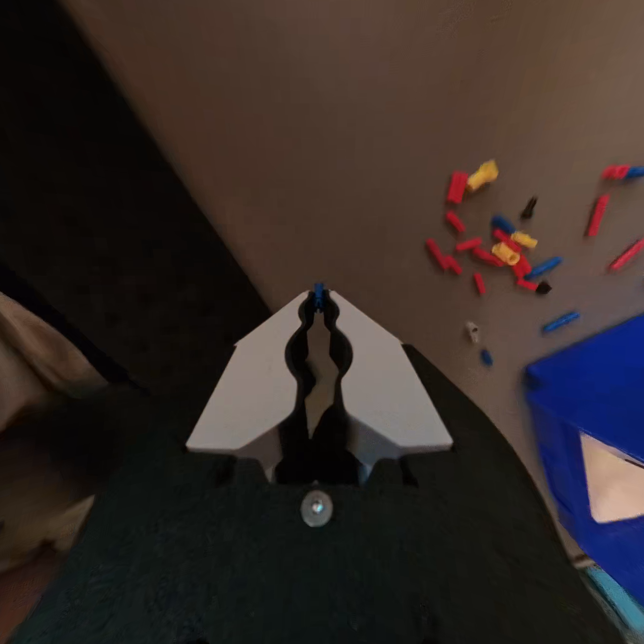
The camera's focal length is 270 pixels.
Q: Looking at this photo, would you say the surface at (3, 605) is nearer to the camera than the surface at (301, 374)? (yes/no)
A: No.
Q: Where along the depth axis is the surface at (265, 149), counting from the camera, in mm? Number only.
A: 142
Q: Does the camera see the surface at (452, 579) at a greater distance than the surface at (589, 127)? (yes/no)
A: No.
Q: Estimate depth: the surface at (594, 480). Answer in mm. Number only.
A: 245
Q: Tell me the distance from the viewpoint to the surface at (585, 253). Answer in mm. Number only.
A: 181
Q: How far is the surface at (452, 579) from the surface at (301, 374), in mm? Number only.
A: 150
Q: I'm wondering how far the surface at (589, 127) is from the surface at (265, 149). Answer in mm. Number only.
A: 179
